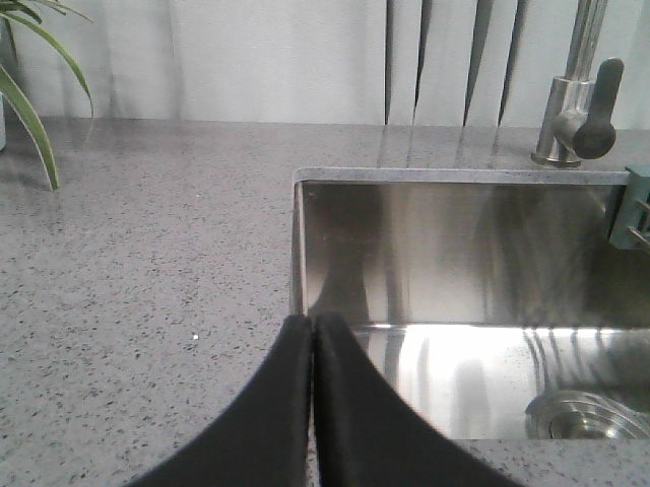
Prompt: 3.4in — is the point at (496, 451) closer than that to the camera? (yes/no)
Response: no

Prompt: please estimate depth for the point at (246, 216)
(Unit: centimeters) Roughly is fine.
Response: I'd say 40cm.

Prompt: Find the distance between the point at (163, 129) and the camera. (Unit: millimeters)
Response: The depth is 616mm.

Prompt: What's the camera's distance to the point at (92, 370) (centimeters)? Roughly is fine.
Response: It's 24cm away.

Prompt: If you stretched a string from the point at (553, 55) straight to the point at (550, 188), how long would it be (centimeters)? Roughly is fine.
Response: Around 20cm.

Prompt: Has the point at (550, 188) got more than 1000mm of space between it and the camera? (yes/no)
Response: no

